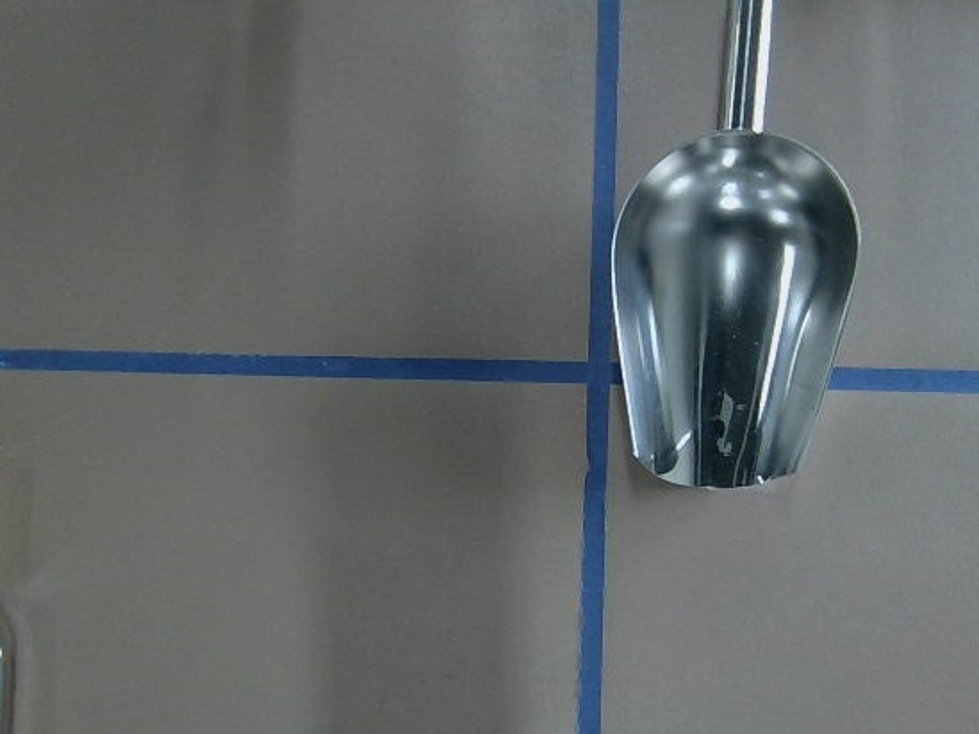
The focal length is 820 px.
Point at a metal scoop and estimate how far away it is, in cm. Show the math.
Pixel: (739, 310)
Endpoints: (617, 221), (856, 221)
Span in the image = 856 - 617 = 239 px
Actual span ≈ 9.3 cm
Depth = focal length * actual span / span in the image = 820 * 9.3 / 239 = 31.9 cm
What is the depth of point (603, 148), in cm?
37.9
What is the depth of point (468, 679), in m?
0.369
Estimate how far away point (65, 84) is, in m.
0.408
